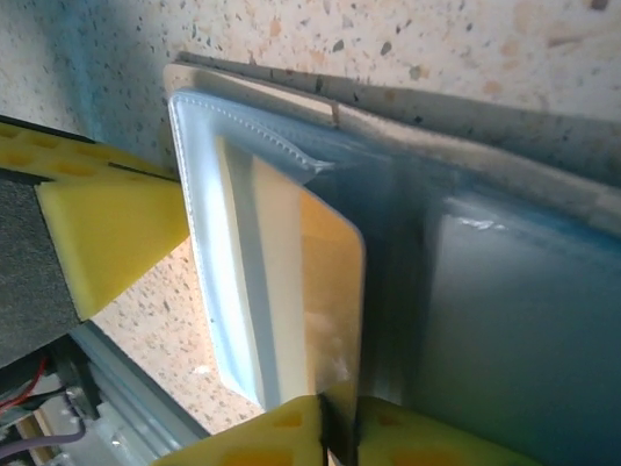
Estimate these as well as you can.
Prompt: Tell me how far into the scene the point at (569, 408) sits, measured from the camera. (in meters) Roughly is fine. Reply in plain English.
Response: Around 0.06 m.

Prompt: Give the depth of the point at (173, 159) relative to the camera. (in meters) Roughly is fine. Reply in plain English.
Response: It's roughly 0.13 m from the lens.

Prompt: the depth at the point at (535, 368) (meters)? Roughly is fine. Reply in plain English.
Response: Somewhere near 0.07 m.

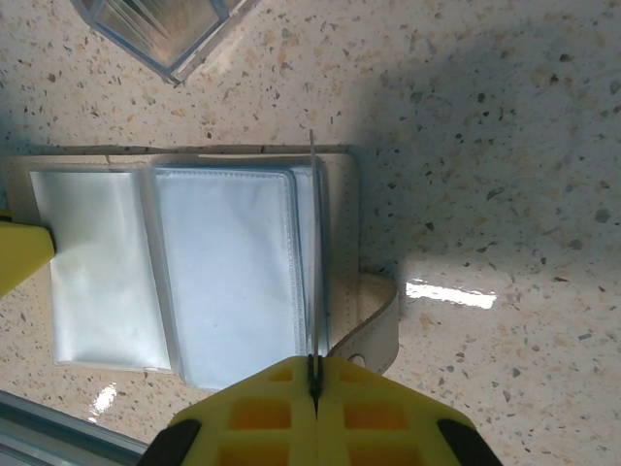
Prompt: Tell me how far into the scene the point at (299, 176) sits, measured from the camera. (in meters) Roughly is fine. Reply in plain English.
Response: Around 0.13 m.

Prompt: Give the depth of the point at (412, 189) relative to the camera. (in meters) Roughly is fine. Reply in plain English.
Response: It's roughly 0.12 m from the lens.

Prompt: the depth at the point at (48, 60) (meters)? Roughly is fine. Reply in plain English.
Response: Somewhere near 0.15 m.

